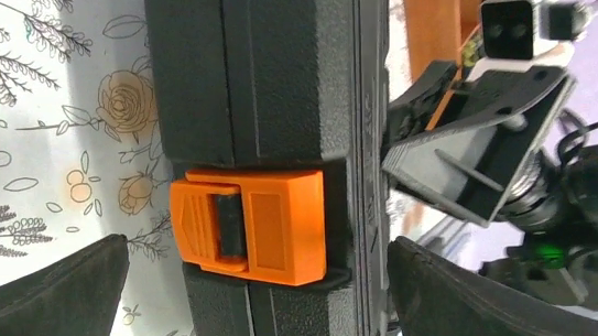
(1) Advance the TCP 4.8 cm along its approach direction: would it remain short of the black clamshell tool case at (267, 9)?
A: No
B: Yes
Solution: A: No
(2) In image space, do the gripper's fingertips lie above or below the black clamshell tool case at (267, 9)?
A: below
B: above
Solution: A: below
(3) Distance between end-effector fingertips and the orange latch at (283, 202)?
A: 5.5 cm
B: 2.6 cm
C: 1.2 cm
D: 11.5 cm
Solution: B: 2.6 cm
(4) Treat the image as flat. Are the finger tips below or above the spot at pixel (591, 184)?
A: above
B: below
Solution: B: below
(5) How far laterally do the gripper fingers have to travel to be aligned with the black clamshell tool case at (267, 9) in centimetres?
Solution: Right by 0.4 cm
